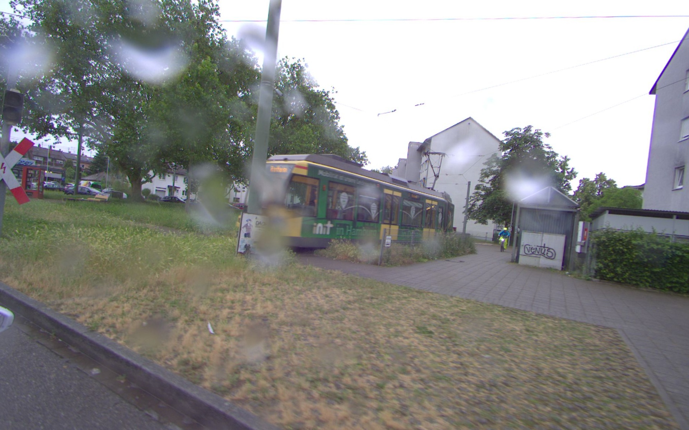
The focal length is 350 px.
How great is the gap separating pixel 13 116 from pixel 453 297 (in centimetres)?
3549

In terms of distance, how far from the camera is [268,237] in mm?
8022

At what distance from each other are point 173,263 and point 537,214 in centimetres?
1403

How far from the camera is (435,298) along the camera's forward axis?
6.86 meters

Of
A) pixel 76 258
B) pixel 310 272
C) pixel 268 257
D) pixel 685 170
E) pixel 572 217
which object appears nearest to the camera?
pixel 76 258

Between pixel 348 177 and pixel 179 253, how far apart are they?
703 cm

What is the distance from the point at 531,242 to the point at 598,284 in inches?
154

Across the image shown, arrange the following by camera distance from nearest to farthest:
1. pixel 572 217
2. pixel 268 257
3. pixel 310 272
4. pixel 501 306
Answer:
pixel 501 306 < pixel 310 272 < pixel 268 257 < pixel 572 217

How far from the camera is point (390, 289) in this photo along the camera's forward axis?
7161mm

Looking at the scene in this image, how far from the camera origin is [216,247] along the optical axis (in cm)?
834

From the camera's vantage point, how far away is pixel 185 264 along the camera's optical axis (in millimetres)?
6114

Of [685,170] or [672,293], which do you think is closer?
[672,293]

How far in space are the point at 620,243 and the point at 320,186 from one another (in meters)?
9.63

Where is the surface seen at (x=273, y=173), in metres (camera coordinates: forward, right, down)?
(11.54, -2.37, -1.59)

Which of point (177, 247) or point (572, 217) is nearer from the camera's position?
point (177, 247)

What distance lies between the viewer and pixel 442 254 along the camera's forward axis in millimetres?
15500

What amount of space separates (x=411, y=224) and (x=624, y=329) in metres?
11.5

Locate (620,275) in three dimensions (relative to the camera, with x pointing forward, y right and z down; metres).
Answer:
(11.04, 8.57, 1.53)

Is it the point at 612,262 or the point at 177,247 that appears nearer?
the point at 177,247

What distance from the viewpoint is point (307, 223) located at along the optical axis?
459 inches

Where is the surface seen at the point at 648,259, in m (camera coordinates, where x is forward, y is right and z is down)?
(10.67, 9.12, 1.03)

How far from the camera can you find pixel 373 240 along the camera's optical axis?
1455 centimetres

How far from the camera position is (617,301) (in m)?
8.26
